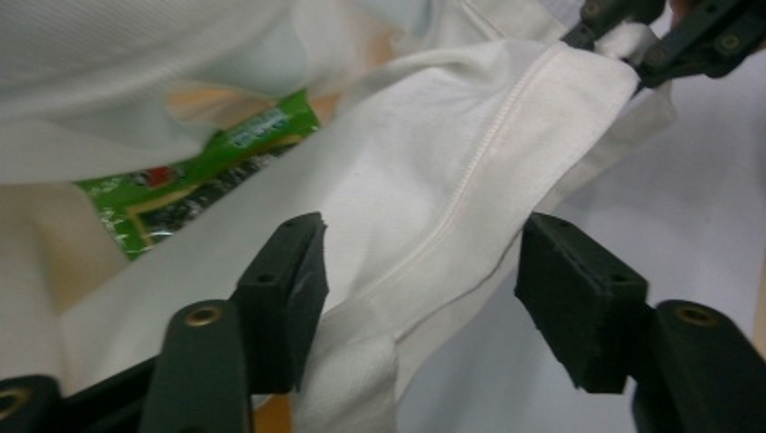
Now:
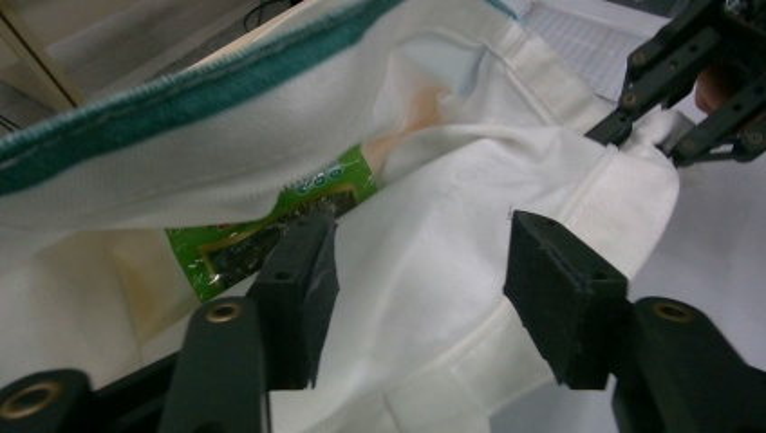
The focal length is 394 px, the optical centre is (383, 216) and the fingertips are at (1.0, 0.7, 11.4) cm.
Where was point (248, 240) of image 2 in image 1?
[185, 199]
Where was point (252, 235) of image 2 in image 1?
[189, 194]
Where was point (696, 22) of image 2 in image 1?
out of view
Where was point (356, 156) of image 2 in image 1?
[302, 105]
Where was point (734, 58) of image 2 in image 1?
out of view
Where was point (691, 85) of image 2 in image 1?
[662, 4]
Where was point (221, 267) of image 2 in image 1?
[154, 227]
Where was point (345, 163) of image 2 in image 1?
[290, 113]
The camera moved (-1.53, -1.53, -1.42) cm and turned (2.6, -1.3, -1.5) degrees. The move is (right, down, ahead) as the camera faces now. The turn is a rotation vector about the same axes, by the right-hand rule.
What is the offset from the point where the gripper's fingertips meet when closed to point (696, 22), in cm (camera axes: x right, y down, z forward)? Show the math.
In image 1: out of view, so can't triangulate
Depth ≈ 18.9 cm
Right of the camera ≈ 15.2 cm
Down from the camera ≈ -9.5 cm
From the fingertips = (right, down, depth) - fingertips = (15.2, -9.5, 18.9) - (1.0, 0.7, 11.4) = (14.2, -10.2, 7.5) cm
Between the fingers? no
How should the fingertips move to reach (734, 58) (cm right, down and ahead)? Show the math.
In image 1: out of view, so can't triangulate
Depth ≈ 18.7 cm
Right of the camera ≈ 16.8 cm
Down from the camera ≈ -7.6 cm
From the fingertips = (right, down, depth) - fingertips = (16.8, -7.6, 18.7) - (1.0, 0.7, 11.4) = (15.8, -8.3, 7.3) cm
Between the fingers? no
